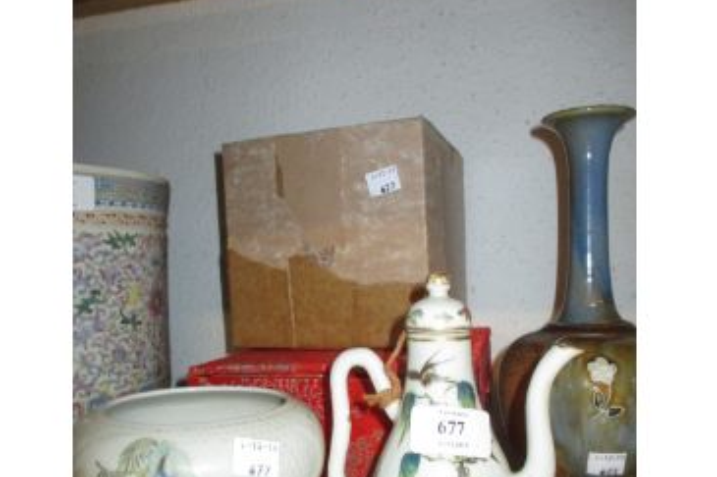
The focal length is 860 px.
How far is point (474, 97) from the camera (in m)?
0.72
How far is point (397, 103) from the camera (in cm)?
73.9
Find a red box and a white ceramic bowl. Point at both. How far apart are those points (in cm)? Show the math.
Red box: pixel (317, 395), depth: about 58.6 cm
White ceramic bowl: pixel (195, 472), depth: about 45.5 cm
Difference across the image: about 6.6 cm
Depth difference = 58.6 - 45.5 = 13.1 cm
Total distance = sqrt(difference across the image^2 + depth difference^2) = sqrt(6.6^2 + 13.1^2) = 14.7 cm
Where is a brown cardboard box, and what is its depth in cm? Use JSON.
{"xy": [338, 232], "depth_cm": 59.0}
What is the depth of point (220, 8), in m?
0.78
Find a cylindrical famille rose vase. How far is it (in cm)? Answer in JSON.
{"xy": [118, 285], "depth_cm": 62.2}
